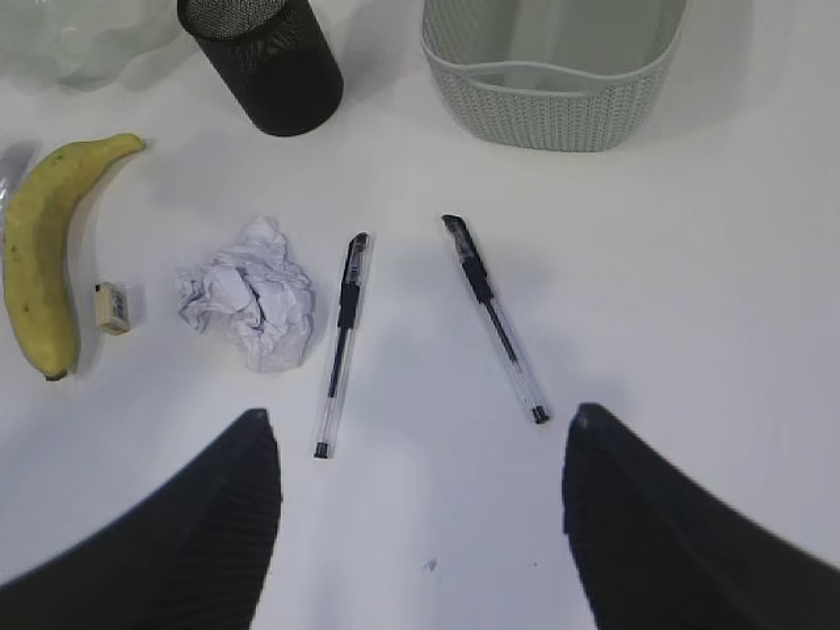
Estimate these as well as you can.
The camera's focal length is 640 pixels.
If the gripper were to line up with the pen near 526,387, would it shift left or right?

right

Along the tool's pointing axis, how far past the tip is the pen near 526,387 (millimetres)?

225

Relative to my fingertips, how far to the side is the paper near 252,294 (millimetres)? Use signs: + is left.

98

The paper near 252,294 — depth (millimetres)?

404

